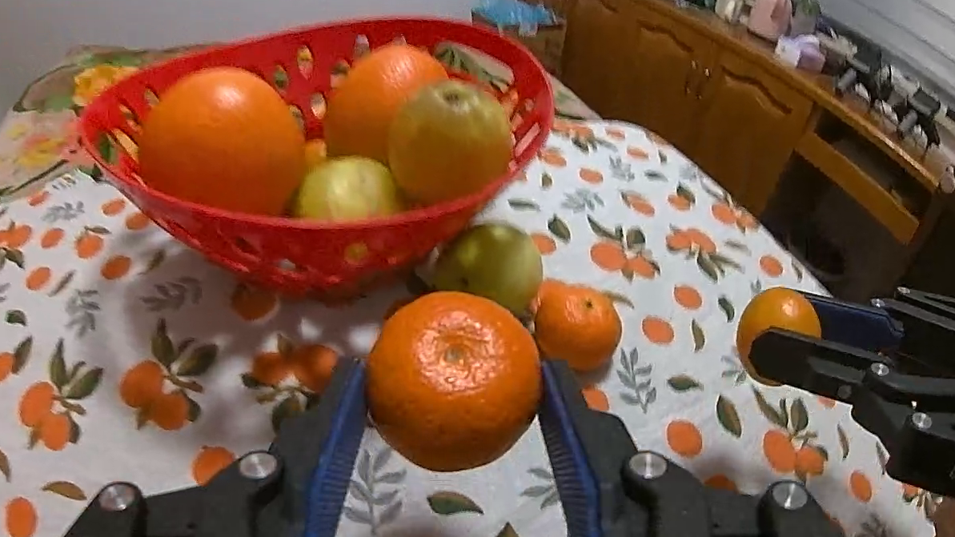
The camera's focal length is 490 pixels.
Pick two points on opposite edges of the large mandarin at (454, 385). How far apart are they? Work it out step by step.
Physical span: about 4.6 cm
Endpoints: (454, 291), (454, 470)
Span in pixels = 470 - 291 = 179 px
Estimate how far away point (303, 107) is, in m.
0.33
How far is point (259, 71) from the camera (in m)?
0.31
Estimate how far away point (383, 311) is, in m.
0.25
